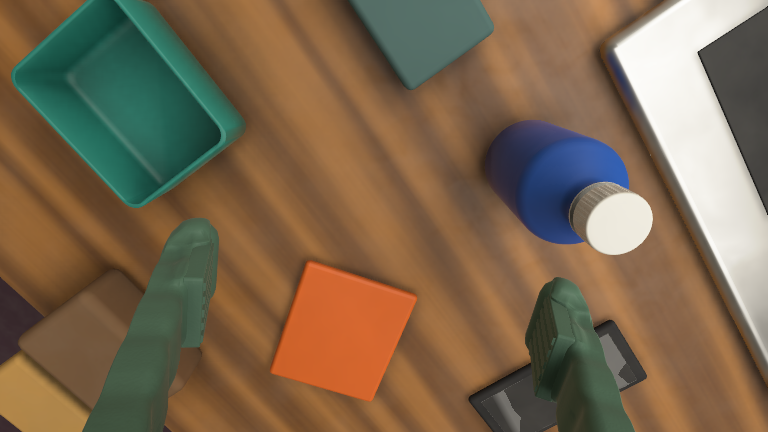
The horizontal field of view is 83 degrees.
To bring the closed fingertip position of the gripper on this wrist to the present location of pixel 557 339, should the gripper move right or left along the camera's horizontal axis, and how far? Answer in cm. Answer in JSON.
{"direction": "right", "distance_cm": 5.7}

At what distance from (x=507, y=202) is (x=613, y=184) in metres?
0.07

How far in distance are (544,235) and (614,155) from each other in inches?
2.30

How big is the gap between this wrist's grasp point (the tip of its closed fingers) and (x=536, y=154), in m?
0.13

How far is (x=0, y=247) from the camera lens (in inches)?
14.19

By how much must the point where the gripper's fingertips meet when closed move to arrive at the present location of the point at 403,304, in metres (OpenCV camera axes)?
(0.019, 0.048, 0.197)

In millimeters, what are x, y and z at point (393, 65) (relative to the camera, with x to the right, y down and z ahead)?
(6, -100, 291)

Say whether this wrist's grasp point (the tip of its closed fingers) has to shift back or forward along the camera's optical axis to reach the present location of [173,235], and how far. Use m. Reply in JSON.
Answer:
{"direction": "back", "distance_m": 0.024}

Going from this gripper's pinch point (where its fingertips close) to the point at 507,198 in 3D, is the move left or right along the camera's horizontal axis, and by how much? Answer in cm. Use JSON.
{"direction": "right", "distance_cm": 8.1}

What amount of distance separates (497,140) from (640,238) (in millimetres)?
136

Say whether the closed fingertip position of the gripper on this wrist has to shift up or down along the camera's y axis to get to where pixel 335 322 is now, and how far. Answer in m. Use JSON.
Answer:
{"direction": "down", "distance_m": 0.065}

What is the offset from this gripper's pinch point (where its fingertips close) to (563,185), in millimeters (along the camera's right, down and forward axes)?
(99, -44, 61)

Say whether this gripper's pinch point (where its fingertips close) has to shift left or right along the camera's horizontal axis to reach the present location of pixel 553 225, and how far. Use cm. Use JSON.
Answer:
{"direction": "right", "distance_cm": 9.9}

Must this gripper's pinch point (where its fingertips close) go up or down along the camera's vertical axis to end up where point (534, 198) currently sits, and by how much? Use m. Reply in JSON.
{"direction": "up", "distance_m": 0.037}

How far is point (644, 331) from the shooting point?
39.1cm

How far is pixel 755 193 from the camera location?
13.01 inches

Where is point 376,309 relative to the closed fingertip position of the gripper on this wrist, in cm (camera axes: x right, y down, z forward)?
(-0.4, 5.3, 19.8)

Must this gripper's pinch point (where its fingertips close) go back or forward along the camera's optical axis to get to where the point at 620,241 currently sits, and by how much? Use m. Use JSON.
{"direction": "forward", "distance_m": 0.034}

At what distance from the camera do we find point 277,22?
0.31m

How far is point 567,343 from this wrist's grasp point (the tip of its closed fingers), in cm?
7.2
